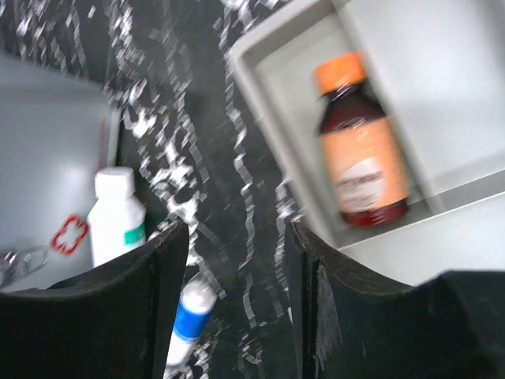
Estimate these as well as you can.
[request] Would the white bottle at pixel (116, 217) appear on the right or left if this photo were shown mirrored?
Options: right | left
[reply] right
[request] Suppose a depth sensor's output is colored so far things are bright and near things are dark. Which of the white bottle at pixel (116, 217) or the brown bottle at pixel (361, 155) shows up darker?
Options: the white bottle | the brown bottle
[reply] the brown bottle
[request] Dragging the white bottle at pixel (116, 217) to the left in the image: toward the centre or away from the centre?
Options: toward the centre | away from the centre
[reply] away from the centre
